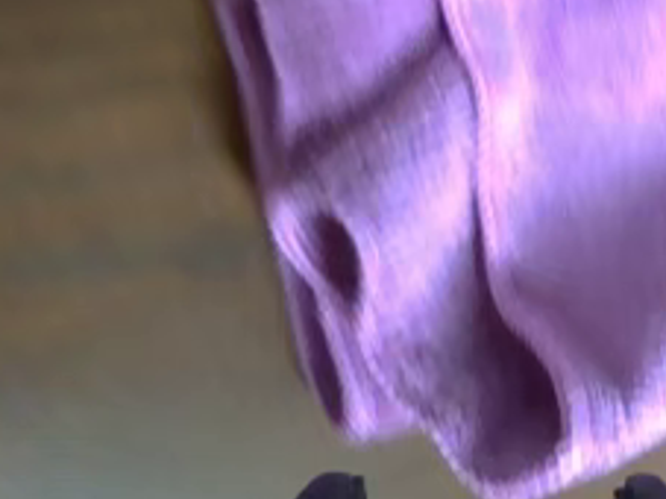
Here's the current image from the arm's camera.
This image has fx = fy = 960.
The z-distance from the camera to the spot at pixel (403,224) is 16.7cm.
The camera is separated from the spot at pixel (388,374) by 16.9cm.
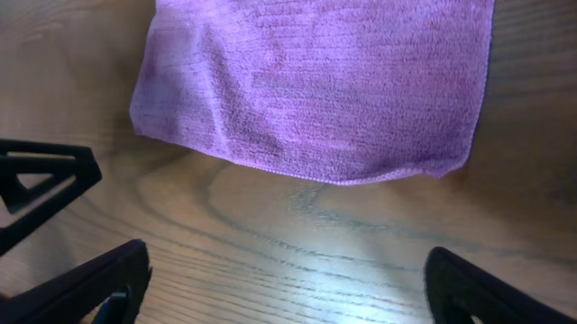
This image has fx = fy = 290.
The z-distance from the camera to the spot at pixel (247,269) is 21.5cm.
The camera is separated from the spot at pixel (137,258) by 8.9cm.
